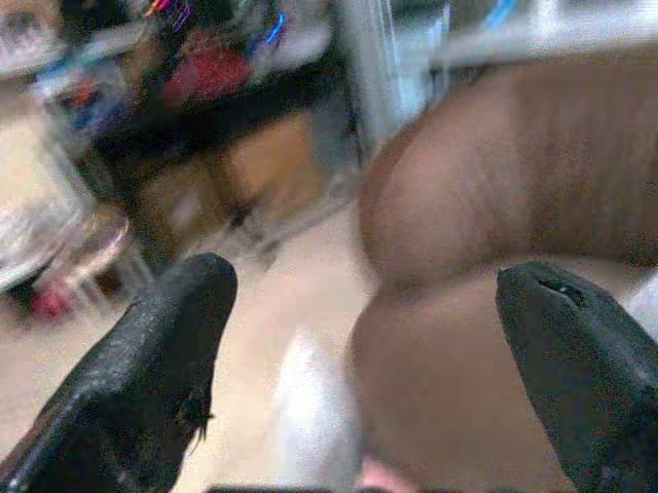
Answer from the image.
For the spot at (622, 409) versus the spot at (564, 227), the deeper object is the spot at (564, 227).
The range from the camera to the spot at (575, 70) is 76.9 cm.
A straight line from the spot at (622, 409) to the spot at (564, 227) would be 82.2 cm long.
Of the spot at (194, 411) and the spot at (441, 114), the one farther from the camera is the spot at (441, 114).
